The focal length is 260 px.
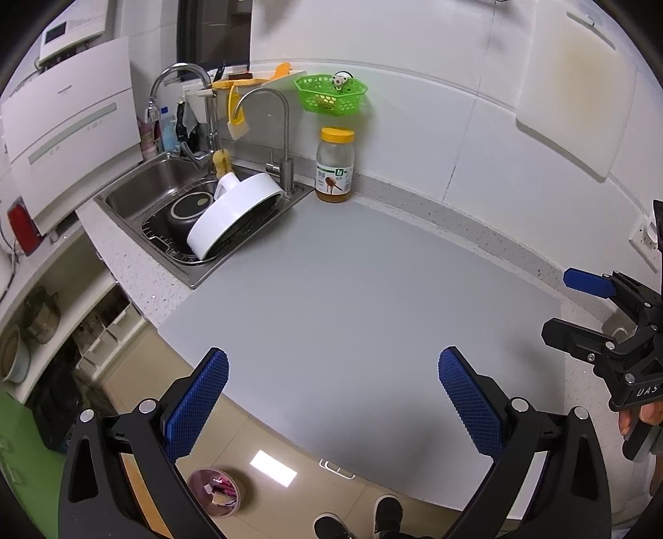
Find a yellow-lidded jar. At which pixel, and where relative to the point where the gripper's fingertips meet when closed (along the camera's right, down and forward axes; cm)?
(335, 165), offset (0.1, -28.5, 38.5)

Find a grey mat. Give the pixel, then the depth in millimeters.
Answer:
(352, 299), 414 millimeters

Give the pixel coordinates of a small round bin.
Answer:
(214, 491)

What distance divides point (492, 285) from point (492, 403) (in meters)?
0.493

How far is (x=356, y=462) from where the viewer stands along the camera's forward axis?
0.826 feet

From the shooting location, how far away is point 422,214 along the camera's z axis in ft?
1.902

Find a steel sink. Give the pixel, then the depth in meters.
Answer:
(137, 191), 0.738 meters

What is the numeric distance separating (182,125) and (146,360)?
1.163 metres

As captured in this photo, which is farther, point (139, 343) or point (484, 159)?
point (139, 343)

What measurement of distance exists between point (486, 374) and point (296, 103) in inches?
28.69

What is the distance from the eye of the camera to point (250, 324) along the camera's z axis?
0.365 meters

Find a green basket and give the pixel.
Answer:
[331, 93]

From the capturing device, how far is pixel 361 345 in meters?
0.362

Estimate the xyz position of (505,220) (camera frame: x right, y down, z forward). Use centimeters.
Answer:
(39.1, -13.8, 47.6)

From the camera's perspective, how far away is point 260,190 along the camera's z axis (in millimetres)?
419

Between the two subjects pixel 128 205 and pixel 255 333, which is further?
pixel 128 205

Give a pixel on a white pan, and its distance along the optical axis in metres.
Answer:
(235, 216), 0.394 metres

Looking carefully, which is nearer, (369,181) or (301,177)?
(369,181)

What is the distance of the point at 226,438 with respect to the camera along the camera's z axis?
88.6cm

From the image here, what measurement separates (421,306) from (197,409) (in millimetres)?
395

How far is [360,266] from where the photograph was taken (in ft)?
1.527

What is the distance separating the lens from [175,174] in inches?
32.37

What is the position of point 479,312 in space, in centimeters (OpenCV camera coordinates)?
(27.0, 5.9, 41.8)
